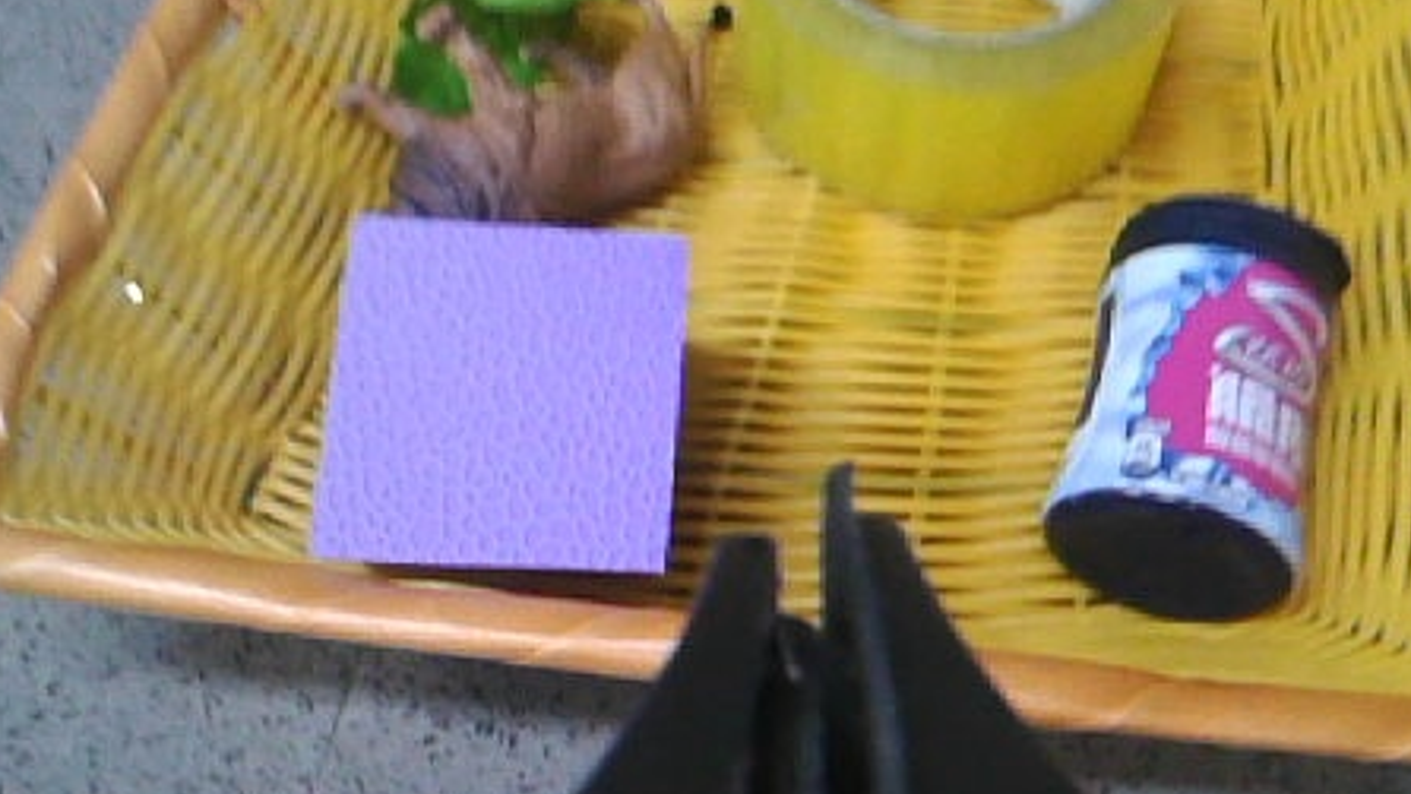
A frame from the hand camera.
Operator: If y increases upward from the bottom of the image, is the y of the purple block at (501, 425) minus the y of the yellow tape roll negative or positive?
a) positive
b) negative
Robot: b
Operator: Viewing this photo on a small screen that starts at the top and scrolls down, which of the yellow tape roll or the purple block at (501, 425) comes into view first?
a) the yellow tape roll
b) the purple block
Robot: a
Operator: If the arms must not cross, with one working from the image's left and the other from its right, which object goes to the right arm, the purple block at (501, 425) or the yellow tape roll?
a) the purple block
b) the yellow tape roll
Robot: b
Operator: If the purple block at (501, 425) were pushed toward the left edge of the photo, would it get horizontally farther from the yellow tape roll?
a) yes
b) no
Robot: a
